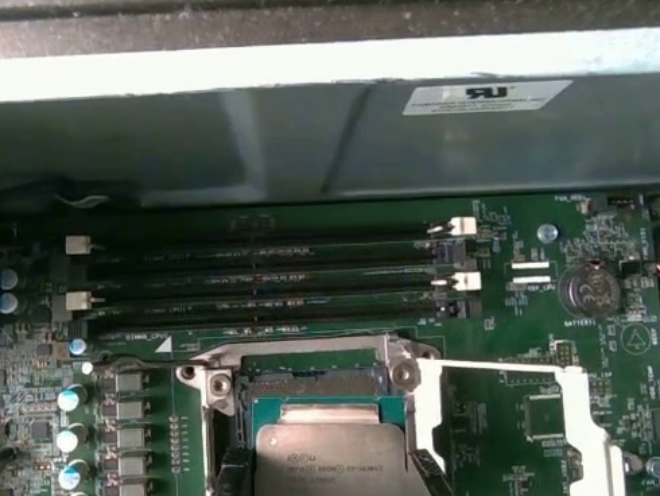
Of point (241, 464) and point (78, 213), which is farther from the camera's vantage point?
point (78, 213)

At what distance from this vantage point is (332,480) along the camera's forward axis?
0.146 m

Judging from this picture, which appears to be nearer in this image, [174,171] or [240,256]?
[174,171]

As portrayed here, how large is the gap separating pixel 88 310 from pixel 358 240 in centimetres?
10.8

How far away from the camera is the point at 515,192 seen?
8.70 inches

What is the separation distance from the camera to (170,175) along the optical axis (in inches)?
6.93

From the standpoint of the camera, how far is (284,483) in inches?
5.71

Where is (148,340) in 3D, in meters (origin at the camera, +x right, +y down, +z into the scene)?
(-0.071, 0.036, 0.203)

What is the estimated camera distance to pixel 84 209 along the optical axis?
0.203m

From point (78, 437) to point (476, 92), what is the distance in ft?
0.592

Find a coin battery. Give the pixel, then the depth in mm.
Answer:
(589, 283), 215 mm

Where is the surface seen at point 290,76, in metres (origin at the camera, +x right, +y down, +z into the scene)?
(-0.005, -0.021, 0.065)

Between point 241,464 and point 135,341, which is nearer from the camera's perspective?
point 241,464

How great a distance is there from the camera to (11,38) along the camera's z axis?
0.061 meters

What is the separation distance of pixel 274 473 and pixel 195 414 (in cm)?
6.8

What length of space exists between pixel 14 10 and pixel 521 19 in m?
0.062

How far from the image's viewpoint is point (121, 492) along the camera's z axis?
19.1 centimetres

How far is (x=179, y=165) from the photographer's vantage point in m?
0.162
